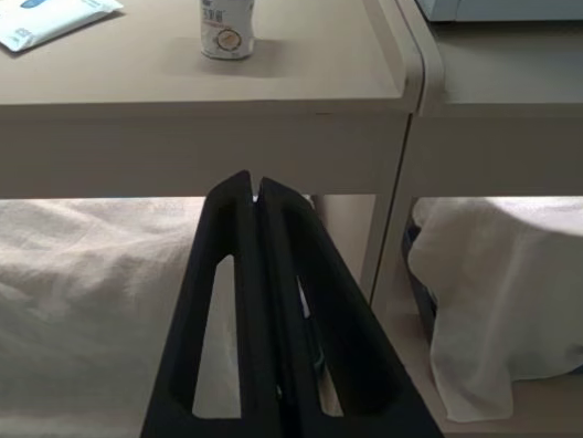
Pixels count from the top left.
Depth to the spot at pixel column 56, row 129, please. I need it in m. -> 0.551 m
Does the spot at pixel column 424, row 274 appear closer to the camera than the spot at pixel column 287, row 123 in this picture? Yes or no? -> no
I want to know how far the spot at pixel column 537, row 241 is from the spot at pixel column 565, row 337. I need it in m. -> 0.152 m
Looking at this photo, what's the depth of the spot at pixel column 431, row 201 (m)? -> 0.931 m
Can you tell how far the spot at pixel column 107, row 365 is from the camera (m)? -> 0.864 m
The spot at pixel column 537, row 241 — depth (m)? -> 0.859 m
